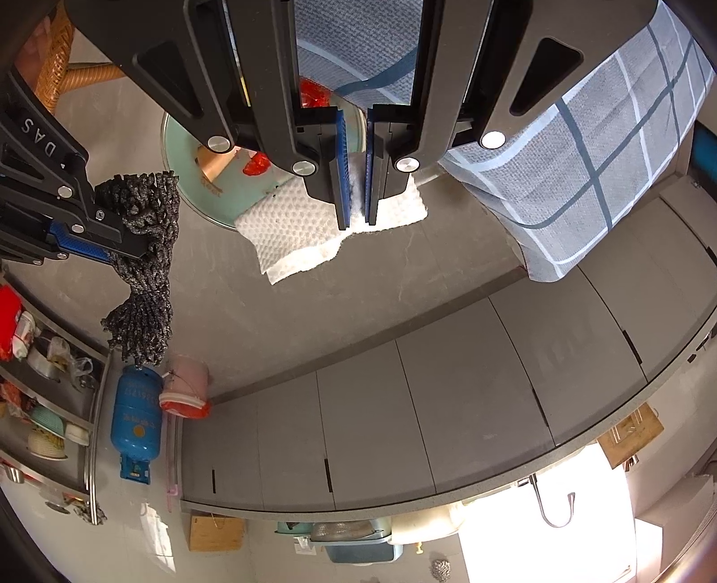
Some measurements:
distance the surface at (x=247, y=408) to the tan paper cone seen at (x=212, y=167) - 138.2 cm
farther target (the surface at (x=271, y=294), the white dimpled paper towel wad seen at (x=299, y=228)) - the surface at (x=271, y=294)
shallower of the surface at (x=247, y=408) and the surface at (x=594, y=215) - the surface at (x=594, y=215)
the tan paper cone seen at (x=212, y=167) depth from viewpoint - 25.7 cm
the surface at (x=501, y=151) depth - 17.1 cm
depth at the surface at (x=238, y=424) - 127.1 cm
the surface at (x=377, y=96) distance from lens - 16.1 cm
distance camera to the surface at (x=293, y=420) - 114.2 cm
